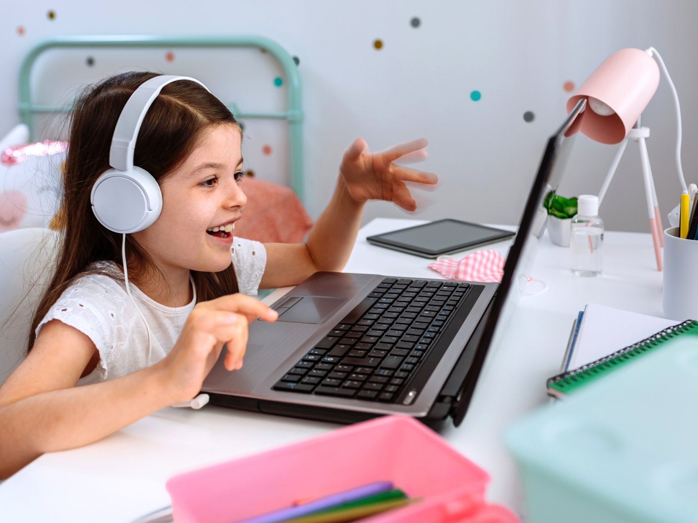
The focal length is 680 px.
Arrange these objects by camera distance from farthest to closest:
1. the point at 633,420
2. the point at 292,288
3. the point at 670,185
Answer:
the point at 670,185, the point at 292,288, the point at 633,420

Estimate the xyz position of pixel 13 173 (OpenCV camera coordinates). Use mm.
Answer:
(-1051, -276, 2126)

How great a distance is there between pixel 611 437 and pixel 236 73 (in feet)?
6.44

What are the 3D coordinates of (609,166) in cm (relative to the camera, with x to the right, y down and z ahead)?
(68, -25, 175)

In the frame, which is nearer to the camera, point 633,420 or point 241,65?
point 633,420

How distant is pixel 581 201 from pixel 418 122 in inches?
36.6

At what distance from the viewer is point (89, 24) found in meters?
2.22

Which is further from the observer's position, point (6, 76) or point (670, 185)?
point (6, 76)

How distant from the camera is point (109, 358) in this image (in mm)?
815

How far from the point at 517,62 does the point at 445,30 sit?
0.71 feet

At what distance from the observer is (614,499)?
0.26m

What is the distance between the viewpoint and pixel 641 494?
0.86ft

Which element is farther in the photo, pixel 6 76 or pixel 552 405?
pixel 6 76

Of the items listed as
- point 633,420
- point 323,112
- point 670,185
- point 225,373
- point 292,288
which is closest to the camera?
point 633,420

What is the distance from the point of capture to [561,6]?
1706 millimetres

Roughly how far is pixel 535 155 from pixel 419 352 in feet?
4.19

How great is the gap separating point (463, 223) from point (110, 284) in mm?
739

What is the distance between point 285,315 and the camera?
33.9 inches

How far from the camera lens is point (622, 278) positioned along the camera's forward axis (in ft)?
3.37

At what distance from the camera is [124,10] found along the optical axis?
2165mm

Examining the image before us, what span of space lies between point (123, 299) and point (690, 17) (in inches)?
57.1

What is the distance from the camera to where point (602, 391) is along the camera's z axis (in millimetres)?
316

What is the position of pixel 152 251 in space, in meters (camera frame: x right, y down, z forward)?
(-0.26, -0.01, 0.91)
